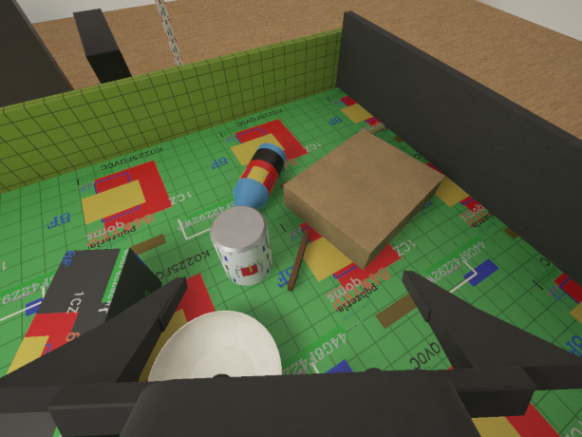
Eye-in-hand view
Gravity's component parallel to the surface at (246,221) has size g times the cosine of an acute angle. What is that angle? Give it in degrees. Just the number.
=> 90
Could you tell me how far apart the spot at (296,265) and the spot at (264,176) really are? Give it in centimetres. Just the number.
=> 16.6
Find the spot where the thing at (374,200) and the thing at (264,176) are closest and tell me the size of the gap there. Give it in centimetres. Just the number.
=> 2.5
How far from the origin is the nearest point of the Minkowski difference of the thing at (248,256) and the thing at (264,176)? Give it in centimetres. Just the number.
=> 2.8
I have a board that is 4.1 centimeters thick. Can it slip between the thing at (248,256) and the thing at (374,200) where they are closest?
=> Yes
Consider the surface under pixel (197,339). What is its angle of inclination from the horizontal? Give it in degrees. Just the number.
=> 36
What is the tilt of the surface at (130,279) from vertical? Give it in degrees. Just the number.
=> 0
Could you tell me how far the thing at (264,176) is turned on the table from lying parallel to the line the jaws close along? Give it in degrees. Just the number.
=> 71
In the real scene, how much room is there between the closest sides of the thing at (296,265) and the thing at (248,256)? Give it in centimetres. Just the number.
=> 3.4
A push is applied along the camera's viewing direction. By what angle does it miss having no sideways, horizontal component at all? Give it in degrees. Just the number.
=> 36
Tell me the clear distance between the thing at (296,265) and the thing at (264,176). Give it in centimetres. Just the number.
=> 8.5
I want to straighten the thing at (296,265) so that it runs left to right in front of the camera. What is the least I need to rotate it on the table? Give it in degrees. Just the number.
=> 74
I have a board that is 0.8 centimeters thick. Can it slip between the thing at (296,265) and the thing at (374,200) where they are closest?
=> Yes
